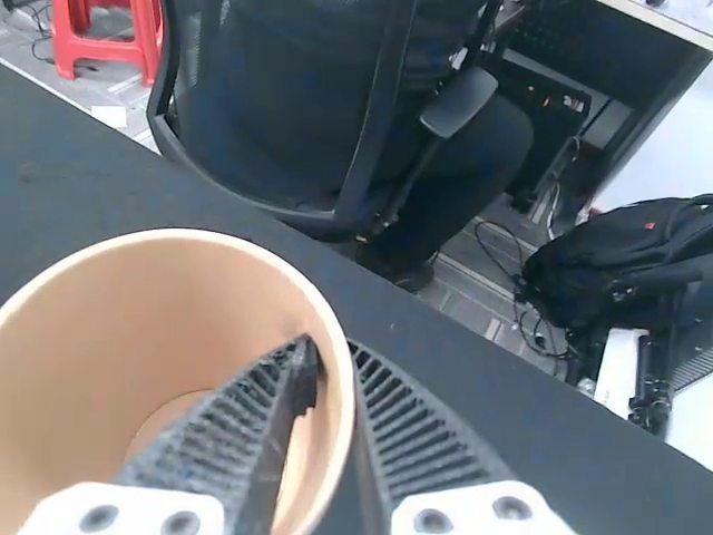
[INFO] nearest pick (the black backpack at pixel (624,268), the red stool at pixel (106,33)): the black backpack
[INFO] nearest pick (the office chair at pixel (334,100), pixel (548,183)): the office chair at pixel (334,100)
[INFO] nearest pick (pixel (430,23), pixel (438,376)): pixel (438,376)
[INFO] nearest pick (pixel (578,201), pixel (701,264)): pixel (701,264)
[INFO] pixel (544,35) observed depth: 1078 mm
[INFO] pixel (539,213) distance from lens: 1060 mm
